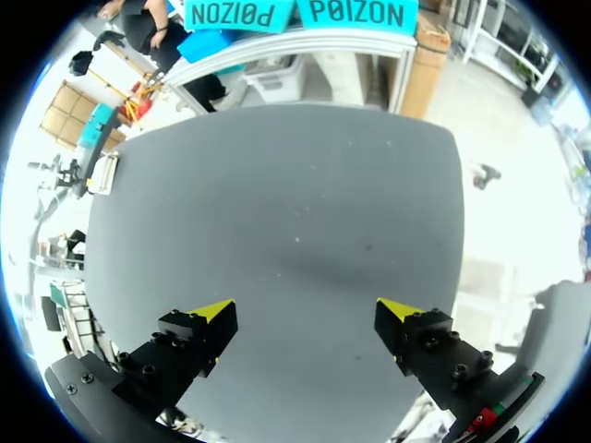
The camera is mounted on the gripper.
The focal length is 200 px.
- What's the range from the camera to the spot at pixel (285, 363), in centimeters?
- Approx. 22.2cm
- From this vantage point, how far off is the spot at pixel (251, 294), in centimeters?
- Approx. 24.8cm
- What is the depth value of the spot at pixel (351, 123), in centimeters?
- Approx. 26.5cm
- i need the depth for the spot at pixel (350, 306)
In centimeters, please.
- Approx. 22.2cm
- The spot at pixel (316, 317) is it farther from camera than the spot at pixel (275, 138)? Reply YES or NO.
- NO
